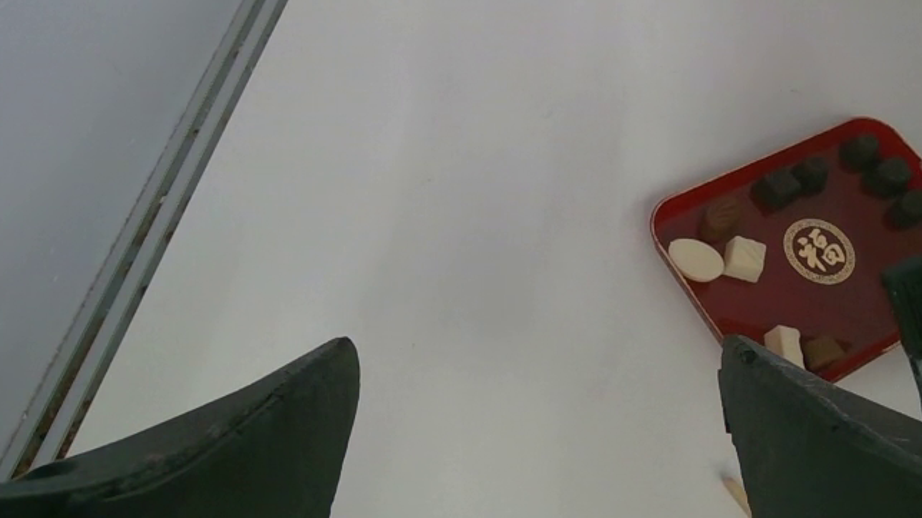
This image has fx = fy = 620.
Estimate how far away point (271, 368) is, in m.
0.385
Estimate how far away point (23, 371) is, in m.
0.386
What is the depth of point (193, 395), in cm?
37.4
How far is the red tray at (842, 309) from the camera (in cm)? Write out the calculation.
Actual size ≈ 16.8 cm
Edge pixels: (766, 157), (890, 348)
Size in pixels = √((890 - 766)² + (348 - 157)²) = 228 px
Depth = focal length · actual size / size in pixels = 620 · 16.8 / 228 = 45.7 cm
